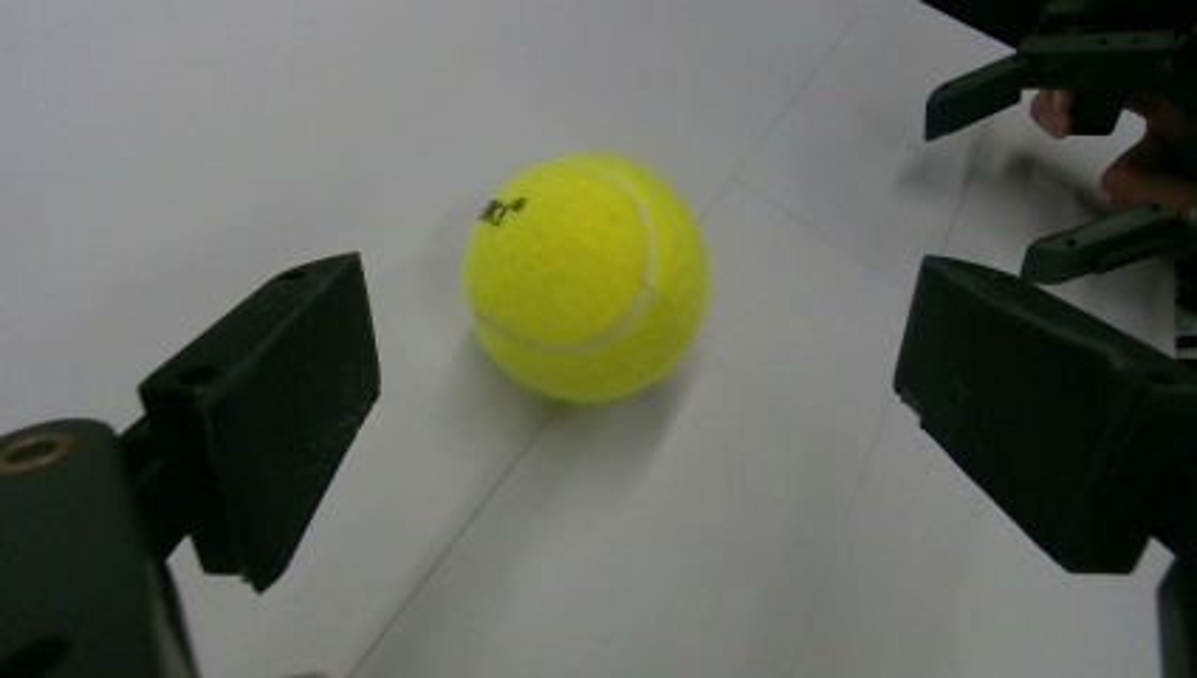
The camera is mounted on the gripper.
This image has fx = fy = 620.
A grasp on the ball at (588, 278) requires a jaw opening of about 6.2 centimetres.
